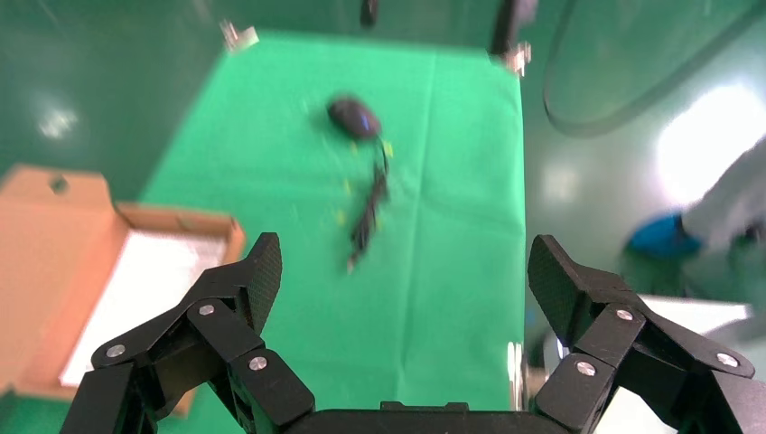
Suppose each object is pasted where the other one was. Is the box lid now to the right or left of the mouse? -> right
In a mirror-image copy of the picture, is the mouse farther left than the box lid? -> yes
